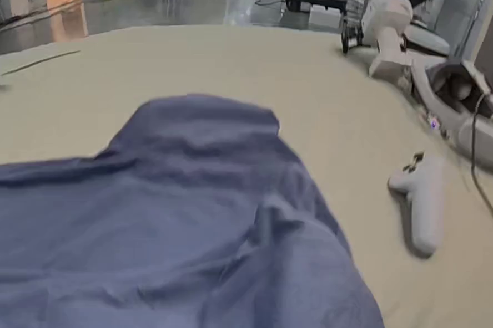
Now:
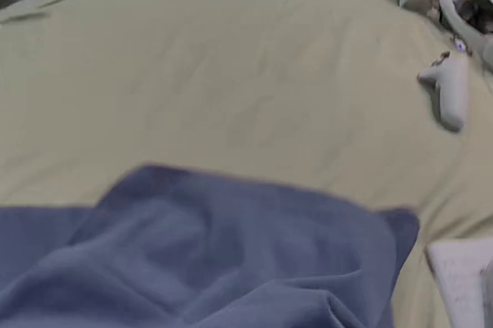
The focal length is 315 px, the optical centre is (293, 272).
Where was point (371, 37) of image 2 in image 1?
[338, 131]
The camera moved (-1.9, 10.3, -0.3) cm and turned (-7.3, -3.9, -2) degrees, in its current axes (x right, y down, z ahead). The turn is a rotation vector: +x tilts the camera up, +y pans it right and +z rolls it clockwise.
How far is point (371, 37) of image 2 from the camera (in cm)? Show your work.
Match in image 1: (338, 131)
Lens distortion: too large to triangulate
Depth ≈ 36.0 cm
